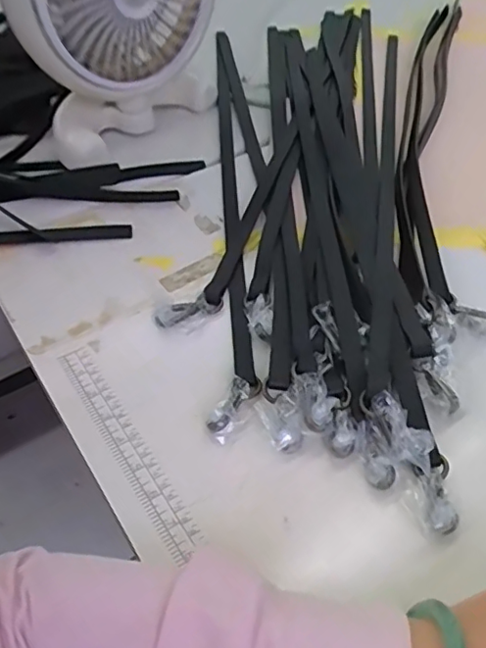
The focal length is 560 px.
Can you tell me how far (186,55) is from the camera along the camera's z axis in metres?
0.697

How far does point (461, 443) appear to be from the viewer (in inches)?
14.85

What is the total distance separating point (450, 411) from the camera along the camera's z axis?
389 millimetres

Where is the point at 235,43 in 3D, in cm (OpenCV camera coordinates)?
(-0.7, -41.0, 89.5)

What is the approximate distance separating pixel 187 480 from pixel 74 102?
500 mm

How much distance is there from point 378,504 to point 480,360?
0.150 meters

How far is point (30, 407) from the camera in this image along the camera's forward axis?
30.33 inches

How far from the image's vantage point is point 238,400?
41.0 centimetres

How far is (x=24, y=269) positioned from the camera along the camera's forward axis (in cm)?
54.3

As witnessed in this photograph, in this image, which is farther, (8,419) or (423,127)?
(8,419)

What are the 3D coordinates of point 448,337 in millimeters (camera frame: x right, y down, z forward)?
(161, 11, 431)

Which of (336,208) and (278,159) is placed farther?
(278,159)

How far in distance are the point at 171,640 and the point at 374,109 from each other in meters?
0.643

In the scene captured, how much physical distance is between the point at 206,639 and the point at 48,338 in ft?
0.966

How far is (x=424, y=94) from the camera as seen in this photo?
71.1 centimetres

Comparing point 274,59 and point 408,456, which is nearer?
point 408,456

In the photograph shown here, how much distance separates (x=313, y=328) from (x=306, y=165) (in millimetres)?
247

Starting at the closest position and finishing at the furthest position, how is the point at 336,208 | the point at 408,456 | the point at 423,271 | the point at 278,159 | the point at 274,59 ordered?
the point at 408,456
the point at 423,271
the point at 336,208
the point at 278,159
the point at 274,59

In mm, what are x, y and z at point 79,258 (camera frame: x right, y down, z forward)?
(-146, -57, 539)

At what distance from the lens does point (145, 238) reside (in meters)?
0.562

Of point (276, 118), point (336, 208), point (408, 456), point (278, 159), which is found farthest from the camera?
point (276, 118)

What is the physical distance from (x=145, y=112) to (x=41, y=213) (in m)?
0.199

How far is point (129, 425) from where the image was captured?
415mm
